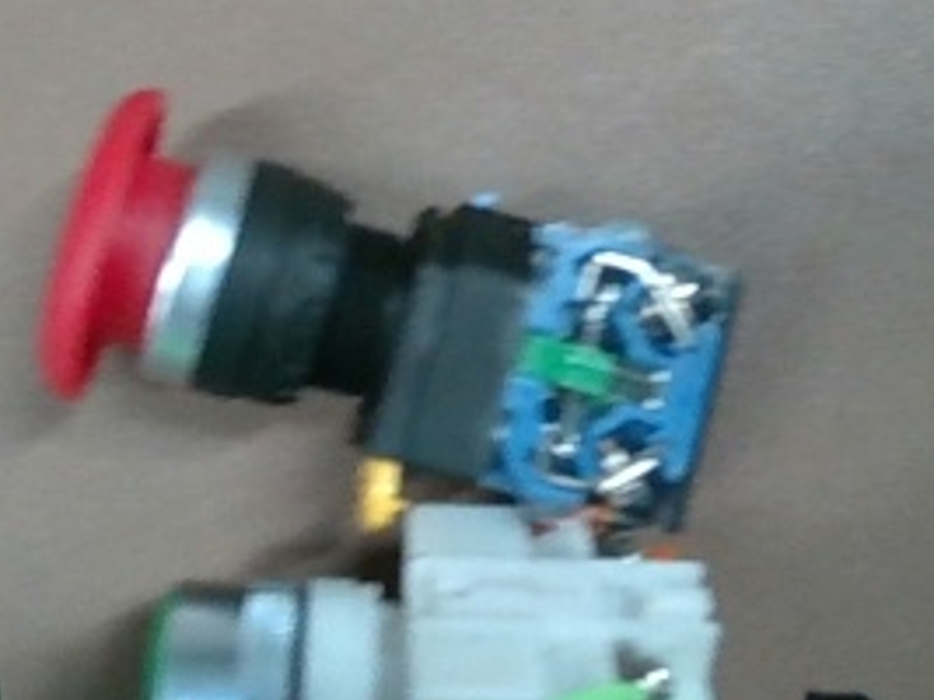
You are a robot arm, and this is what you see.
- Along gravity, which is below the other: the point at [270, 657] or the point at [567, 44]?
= point at [567, 44]
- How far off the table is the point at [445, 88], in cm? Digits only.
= 0.0
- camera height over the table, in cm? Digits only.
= 18.4
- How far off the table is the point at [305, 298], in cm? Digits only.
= 2.9
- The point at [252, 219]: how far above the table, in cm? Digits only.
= 3.0
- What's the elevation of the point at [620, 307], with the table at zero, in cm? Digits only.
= 2.7
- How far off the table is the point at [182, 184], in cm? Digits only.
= 2.9
